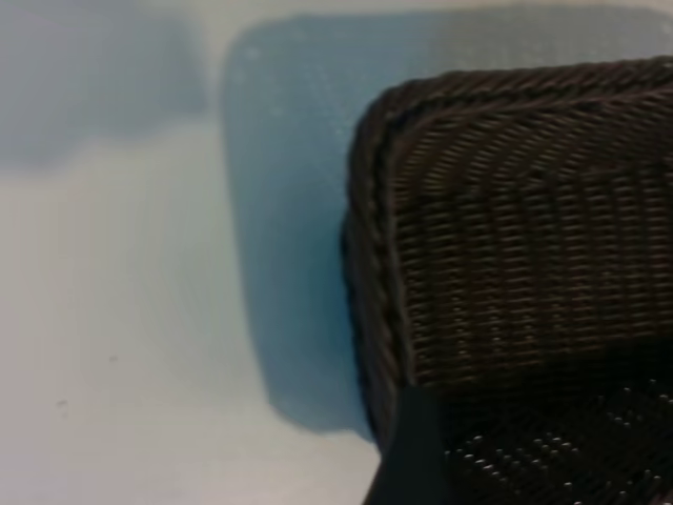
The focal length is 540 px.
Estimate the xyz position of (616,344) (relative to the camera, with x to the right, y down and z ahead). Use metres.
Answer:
(0.166, 0.065, 0.332)

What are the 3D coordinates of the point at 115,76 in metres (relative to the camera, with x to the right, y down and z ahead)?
(-0.107, -0.076, 0.258)

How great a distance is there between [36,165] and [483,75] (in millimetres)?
197

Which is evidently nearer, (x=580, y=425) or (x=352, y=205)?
(x=352, y=205)

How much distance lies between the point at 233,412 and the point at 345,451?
0.07 metres

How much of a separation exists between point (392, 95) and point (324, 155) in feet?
0.29

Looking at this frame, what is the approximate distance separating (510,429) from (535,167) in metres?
0.14

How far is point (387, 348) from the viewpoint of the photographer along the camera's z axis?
0.20 m

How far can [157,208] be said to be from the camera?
261 mm

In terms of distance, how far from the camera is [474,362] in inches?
11.94

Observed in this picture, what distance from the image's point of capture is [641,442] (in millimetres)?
299

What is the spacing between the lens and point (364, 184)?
0.665 feet

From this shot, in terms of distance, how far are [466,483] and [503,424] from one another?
0.04 metres

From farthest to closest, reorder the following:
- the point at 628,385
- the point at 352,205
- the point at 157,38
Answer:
1. the point at 628,385
2. the point at 157,38
3. the point at 352,205

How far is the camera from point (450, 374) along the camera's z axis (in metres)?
0.30

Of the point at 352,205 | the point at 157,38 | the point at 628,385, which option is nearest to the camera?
the point at 352,205

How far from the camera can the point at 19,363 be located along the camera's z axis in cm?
23.5

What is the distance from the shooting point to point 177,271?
0.26 meters

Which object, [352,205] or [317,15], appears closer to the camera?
[352,205]

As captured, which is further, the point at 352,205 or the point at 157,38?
the point at 157,38

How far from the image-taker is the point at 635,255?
0.34 metres

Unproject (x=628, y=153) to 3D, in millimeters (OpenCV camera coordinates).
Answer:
(162, -48, 312)

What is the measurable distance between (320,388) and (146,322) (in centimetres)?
9.5
